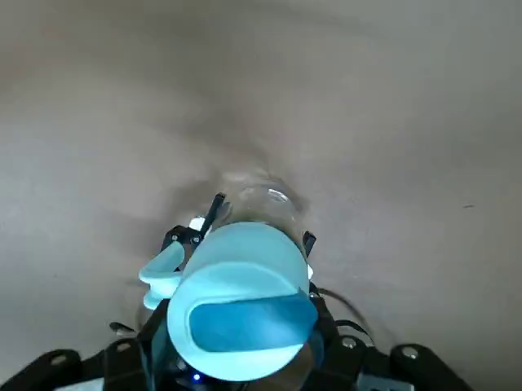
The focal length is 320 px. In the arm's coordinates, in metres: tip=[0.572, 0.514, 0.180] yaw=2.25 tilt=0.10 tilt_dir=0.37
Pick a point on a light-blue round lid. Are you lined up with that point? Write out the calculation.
Light-blue round lid: pixel (244, 268)
Where the gripper would land: (244, 307)
Offset right in the image: about 0.002 m
Offset up in the image: about 0.033 m
Image right, in the arm's axes = (cos(yaw), sin(yaw)) = (cos(2.25), sin(2.25)) = (-0.628, 0.778)
Image up, in the arm's axes = (-sin(yaw), cos(yaw)) = (-0.778, -0.628)
Move = offset right * image right + offset up * image up = 0.002 * (-0.628, 0.778) + 0.033 * (-0.778, -0.628) = (-0.027, -0.019) m
Target = tip + move = (0.572, 0.514) + (-0.027, -0.019) = (0.545, 0.495) m
Length of the move = sqrt((-0.027)^2 + (-0.019)^2) = 0.033 m
Lined up (within 0.02 m)? 0.033 >= 0.02, so no
